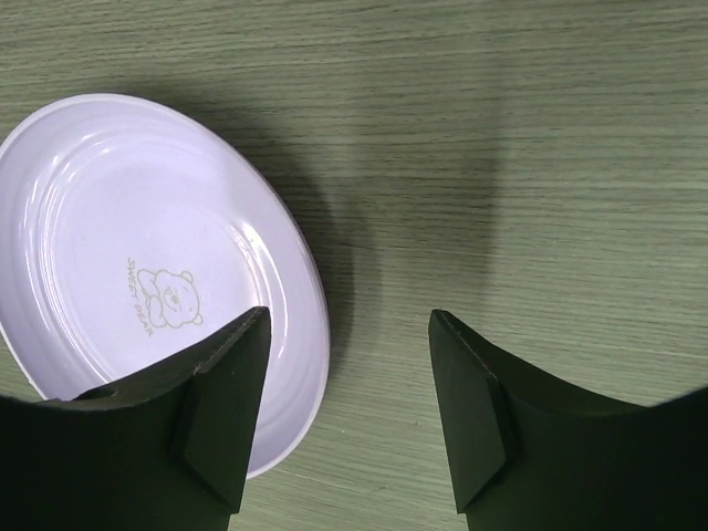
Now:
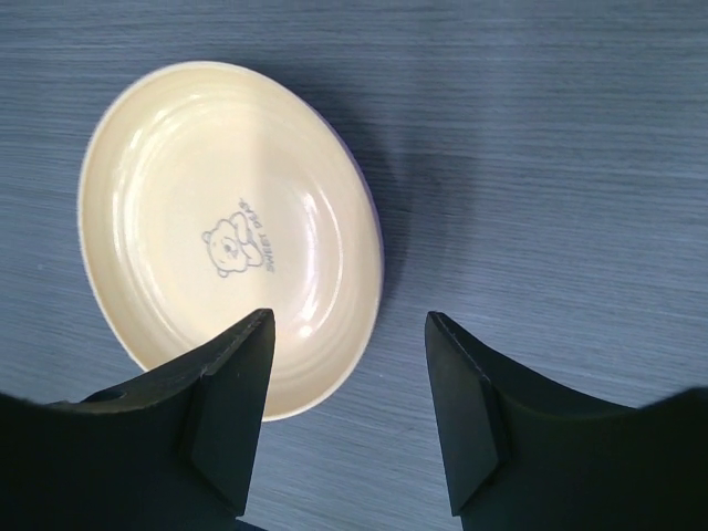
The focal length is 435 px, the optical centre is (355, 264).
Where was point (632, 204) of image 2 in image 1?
[621, 224]
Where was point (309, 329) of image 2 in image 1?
hidden
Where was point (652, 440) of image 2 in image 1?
on the gripper
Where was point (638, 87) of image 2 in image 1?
[620, 77]
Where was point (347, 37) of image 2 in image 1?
[256, 39]
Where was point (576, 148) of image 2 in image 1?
[547, 159]
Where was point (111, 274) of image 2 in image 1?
[26, 336]
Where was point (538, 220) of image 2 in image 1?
[507, 249]
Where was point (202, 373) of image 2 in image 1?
on the gripper
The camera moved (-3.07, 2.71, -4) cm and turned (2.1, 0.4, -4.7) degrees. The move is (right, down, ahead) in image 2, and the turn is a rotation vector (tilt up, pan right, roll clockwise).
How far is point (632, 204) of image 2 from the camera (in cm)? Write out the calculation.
Same point in image 1: (621, 224)
Lens distortion: small
Without the rotation = (621, 224) rotated by (-2.1, -0.4, 4.7) degrees = (618, 262)
Shift in y = 262 − 204 = 58 px
Pixels from centre = 262 − 264 = -2 px
Depth = (focal length × move down − pixels from centre × move ahead) ÷ shift = (435 × 2.71 − (-2) × (-4)) ÷ 58 = (1178.85 − 8) ÷ 58 = 1170.85 ÷ 58 = 20.2 cm
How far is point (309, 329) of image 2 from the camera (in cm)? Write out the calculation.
Same point in image 1: hidden, so can't triangulate
Estimated depth ≈ 24.8 cm
